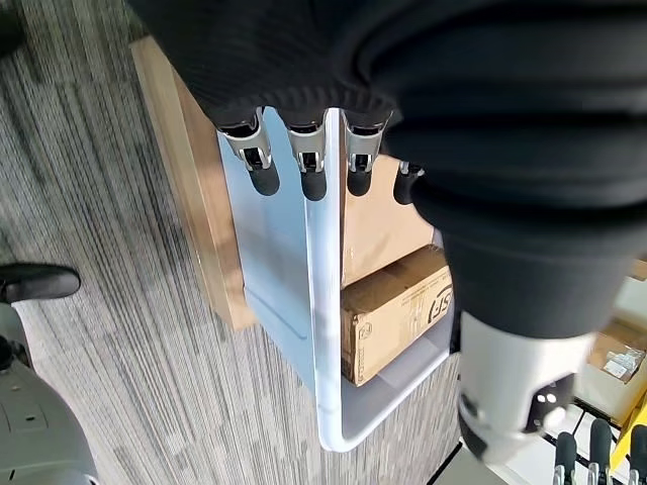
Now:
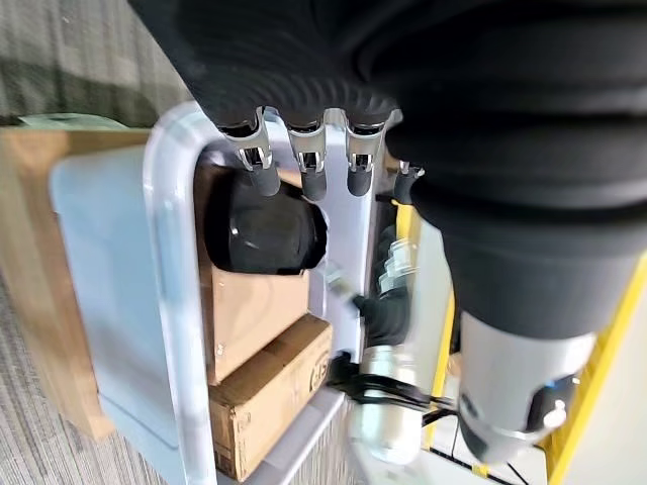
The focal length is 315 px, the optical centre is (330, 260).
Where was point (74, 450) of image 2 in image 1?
[219, 338]
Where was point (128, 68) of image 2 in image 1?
out of view
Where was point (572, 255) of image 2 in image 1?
on the gripper
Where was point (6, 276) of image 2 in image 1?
[174, 182]
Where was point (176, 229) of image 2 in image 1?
hidden
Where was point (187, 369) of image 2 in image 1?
[327, 253]
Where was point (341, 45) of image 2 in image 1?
on the gripper
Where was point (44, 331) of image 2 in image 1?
[202, 230]
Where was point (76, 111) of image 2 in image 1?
hidden
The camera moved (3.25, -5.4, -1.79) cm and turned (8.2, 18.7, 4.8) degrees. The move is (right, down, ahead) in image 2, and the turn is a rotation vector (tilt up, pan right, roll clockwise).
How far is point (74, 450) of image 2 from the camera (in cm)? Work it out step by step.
In image 1: (219, 338)
Lens distortion: small
Corrected for the turn = (219, 338) rotated by (-8.2, -18.7, -4.8) degrees = (83, 427)
Disparity in y = 427 - 450 = -23 px
Pixels from centre = 427 - 260 = 167 px
Depth = (focal length · move down - pixels from centre · move ahead) / disparity = (315 · (-5.4) - 167 · (-1.79)) / (-23) = (-1701 - (-298.93)) / (-23) = -1402.07 / (-23) = 61.0 cm
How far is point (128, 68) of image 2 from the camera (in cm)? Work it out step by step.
In image 1: out of view, so can't triangulate
Depth ≈ 53.1 cm
